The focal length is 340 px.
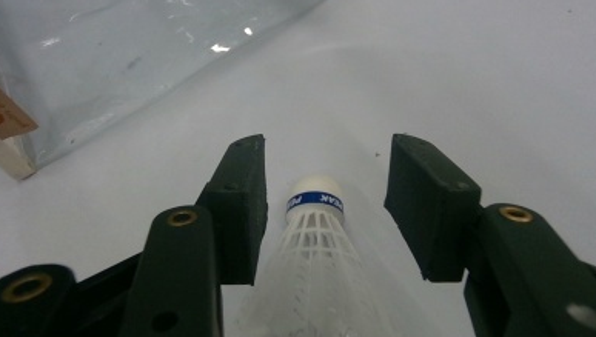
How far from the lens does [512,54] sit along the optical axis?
0.191 metres

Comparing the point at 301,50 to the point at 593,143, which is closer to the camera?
the point at 593,143

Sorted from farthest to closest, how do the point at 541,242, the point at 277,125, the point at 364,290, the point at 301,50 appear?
the point at 301,50
the point at 277,125
the point at 364,290
the point at 541,242

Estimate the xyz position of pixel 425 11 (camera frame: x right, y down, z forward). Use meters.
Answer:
(0.082, -0.101, 0.213)

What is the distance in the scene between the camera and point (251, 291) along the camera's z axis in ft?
0.494

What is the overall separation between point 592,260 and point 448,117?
9.0 cm

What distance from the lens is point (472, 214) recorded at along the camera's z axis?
7.6 centimetres

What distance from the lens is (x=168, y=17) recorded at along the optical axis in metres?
0.240

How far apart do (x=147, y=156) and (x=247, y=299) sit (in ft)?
0.334

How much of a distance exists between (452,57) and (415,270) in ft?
0.415

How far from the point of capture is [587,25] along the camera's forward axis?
19.3 centimetres

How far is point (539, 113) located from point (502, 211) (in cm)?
13.8

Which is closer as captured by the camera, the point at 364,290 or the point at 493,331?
the point at 493,331

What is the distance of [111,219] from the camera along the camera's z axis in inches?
7.08

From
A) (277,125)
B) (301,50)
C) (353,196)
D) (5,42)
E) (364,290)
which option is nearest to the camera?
(364,290)

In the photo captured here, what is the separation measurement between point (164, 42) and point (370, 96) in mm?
146

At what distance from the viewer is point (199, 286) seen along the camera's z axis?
0.180ft

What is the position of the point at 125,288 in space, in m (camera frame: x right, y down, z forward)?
(-0.035, 0.024, 0.068)

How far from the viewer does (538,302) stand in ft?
0.164

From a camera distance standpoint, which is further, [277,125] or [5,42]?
[5,42]

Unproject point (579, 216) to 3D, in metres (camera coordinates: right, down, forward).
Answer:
(0.130, 0.022, 0.150)

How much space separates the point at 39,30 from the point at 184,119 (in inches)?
6.06

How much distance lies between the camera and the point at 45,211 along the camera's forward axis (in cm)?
18.7
